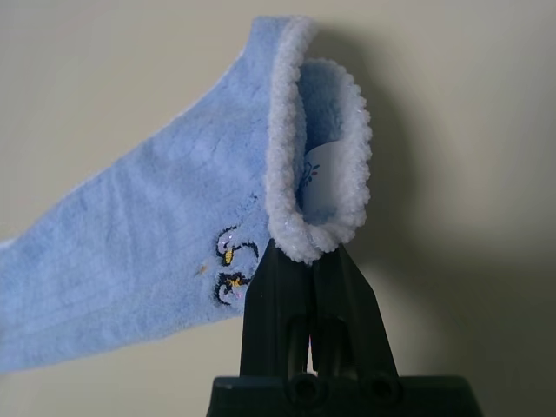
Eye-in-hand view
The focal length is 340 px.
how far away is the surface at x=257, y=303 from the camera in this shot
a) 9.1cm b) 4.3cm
a)
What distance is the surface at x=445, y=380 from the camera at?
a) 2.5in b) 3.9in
a)
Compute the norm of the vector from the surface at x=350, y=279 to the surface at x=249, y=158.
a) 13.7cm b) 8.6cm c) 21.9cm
b)
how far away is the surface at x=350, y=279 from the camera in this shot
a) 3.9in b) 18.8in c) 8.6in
a)
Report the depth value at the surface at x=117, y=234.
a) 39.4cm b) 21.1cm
b)
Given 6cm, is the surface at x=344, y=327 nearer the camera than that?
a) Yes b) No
b)
